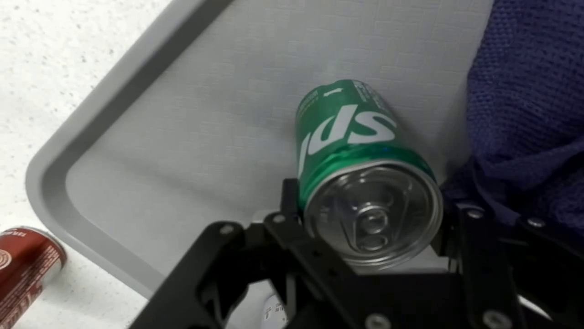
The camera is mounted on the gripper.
If the robot was trying to centre the tray seen at <165, 160>, did its aim overshoot to the left?
(A) yes (B) no
(B)

If something struck the tray seen at <165, 160> on its right as seen in the photo, would the tray seen at <165, 160> move toward the edge or the middle of the frame?
(A) the edge (B) the middle
(A)

